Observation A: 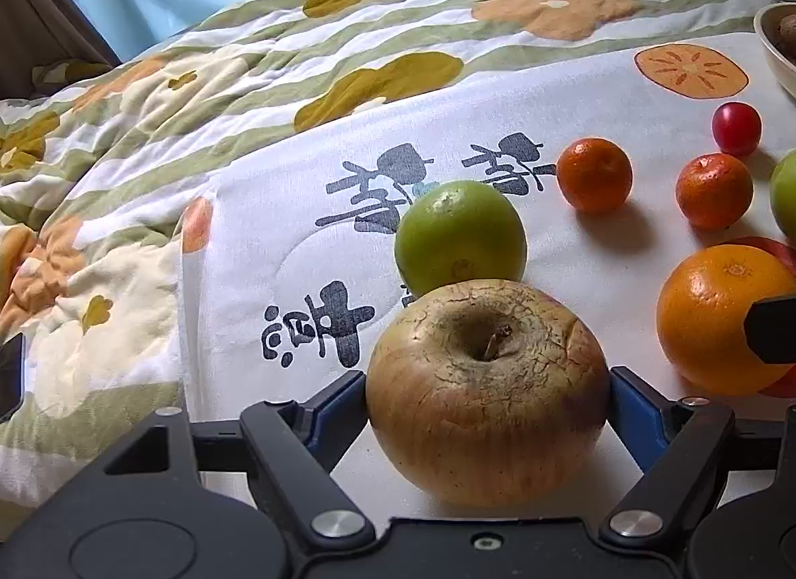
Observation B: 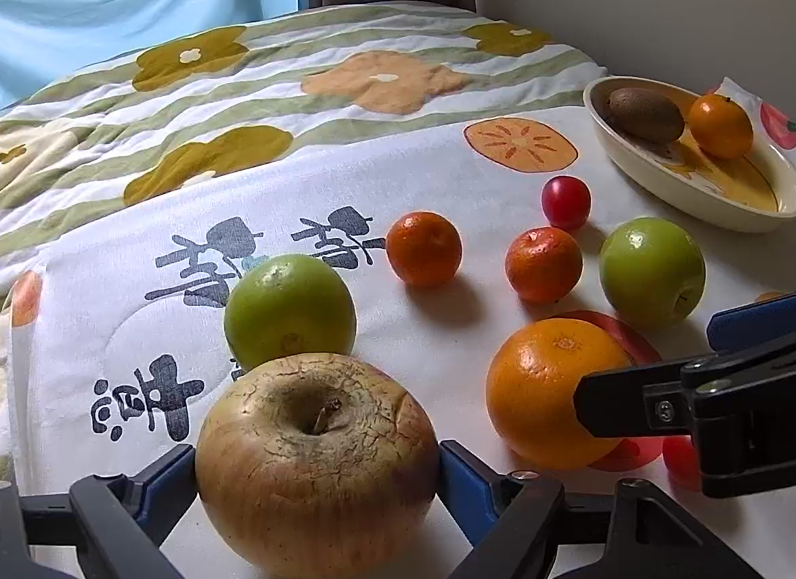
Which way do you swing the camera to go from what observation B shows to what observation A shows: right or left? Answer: Left.
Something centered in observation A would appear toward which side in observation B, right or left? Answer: Left.
